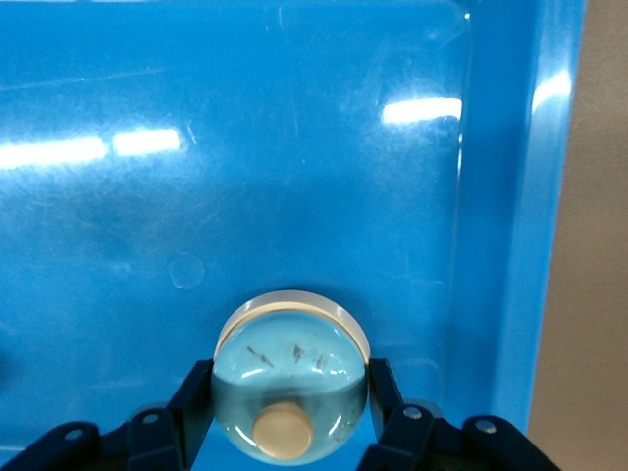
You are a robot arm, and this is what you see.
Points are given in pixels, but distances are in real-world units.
Straight-line distance, point <453, 336> to point <272, 222>: 9 centimetres.
The distance between the lens and point <106, 365> is 18 centimetres.
The camera sees point <479, 386> at a depth of 15 centimetres.
The distance between the lens and point <453, 336> is 16 centimetres.
Point <473, 314> appears at a camera distance of 15 centimetres.
Of point <99, 80> and point <226, 384>, the one with the larger depth is point <99, 80>.
Straight-line distance, point <479, 386> to point <99, 80>: 19 centimetres.
